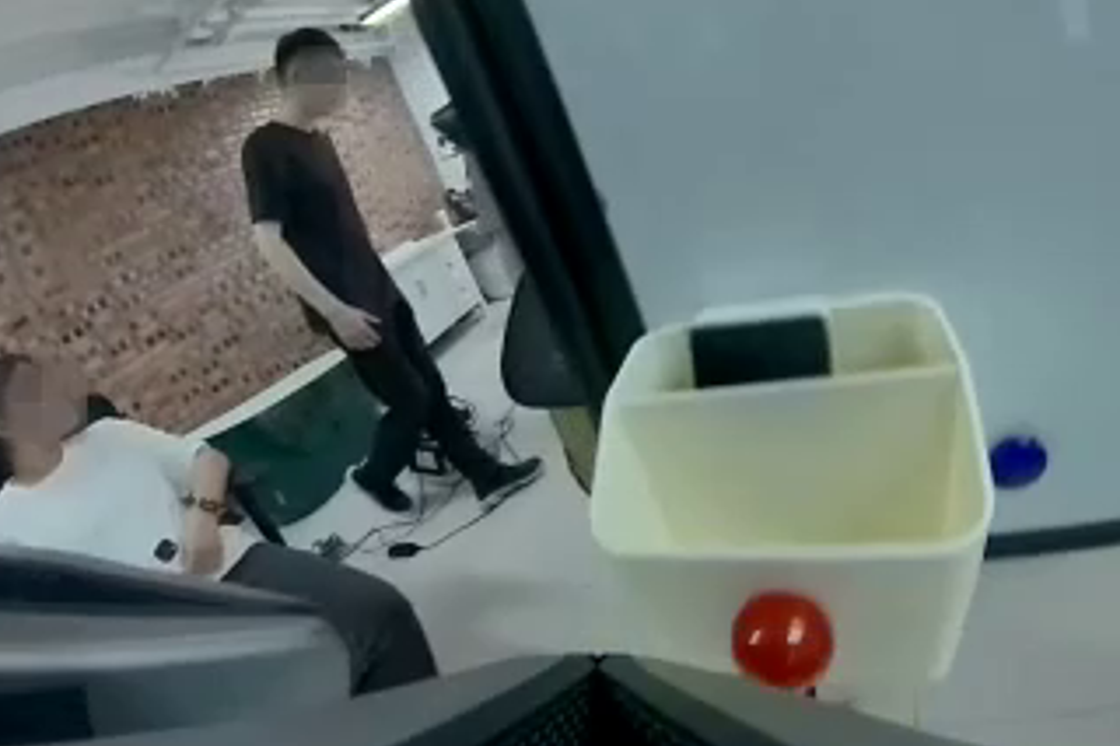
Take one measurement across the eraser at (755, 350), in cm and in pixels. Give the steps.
True size: about 5.0 cm
Edge pixels: (694, 357), (827, 343)
Size in pixels = sqrt((827 - 694)^2 + (357 - 343)^2) = 134 px
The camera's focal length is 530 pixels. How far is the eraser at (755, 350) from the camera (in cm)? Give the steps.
Depth = focal length * true size / size in pixels = 530 * 5.0 / 134 = 19.8 cm
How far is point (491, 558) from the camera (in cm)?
161.6
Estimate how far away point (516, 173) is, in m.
0.184
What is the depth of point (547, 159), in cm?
18.4
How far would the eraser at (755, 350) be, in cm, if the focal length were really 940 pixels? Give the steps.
Depth = focal length * true size / size in pixels = 940 * 5.0 / 134 = 35.1 cm
